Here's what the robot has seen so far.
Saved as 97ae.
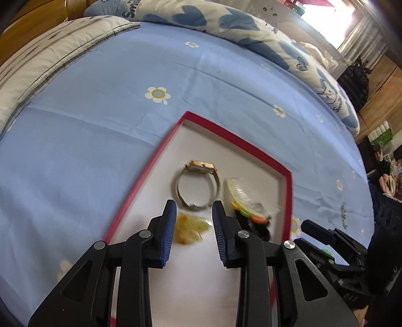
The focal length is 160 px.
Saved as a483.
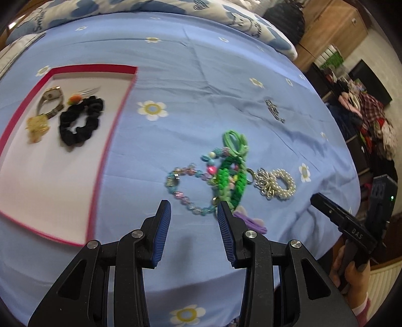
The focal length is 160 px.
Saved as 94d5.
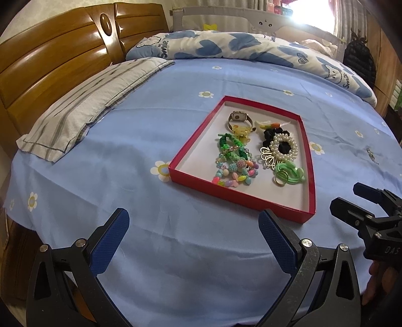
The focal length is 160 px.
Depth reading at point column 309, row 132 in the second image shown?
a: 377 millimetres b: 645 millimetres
a

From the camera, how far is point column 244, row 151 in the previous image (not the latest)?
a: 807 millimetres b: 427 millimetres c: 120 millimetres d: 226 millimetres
d

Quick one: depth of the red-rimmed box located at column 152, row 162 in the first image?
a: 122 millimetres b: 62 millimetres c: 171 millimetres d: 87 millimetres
c

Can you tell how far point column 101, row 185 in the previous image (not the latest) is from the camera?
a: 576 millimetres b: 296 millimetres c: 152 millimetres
c

